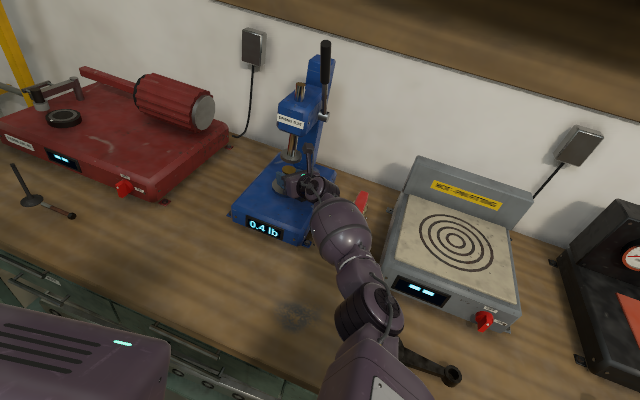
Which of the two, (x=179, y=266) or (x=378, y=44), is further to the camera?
(x=378, y=44)

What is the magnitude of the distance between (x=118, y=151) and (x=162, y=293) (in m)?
0.471

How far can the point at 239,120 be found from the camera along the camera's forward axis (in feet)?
4.161

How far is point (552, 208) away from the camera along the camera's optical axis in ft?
3.480

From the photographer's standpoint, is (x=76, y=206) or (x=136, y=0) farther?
(x=136, y=0)

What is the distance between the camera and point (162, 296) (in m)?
0.746

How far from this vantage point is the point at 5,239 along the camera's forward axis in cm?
78.4

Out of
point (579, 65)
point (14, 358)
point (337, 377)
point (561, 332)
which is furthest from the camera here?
point (561, 332)

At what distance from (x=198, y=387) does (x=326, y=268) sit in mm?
769

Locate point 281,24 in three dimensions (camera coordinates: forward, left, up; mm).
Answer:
(1004, 118, 538)

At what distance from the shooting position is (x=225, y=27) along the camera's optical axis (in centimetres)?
106.8

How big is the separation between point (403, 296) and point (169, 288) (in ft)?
1.904

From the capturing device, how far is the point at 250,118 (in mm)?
1246

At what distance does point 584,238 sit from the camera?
3.160ft

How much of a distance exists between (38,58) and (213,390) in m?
1.582

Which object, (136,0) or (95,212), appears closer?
(95,212)

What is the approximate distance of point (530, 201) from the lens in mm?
905

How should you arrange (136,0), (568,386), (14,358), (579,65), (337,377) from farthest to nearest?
(136,0)
(579,65)
(568,386)
(337,377)
(14,358)

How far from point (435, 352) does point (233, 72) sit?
41.86 inches

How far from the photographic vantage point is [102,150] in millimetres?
948

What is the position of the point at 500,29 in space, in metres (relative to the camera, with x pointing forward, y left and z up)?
(0.820, -0.452, 0.427)

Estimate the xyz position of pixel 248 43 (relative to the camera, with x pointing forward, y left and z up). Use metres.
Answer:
(1.032, 0.225, 0.493)

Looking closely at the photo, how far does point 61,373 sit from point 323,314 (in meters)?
0.639
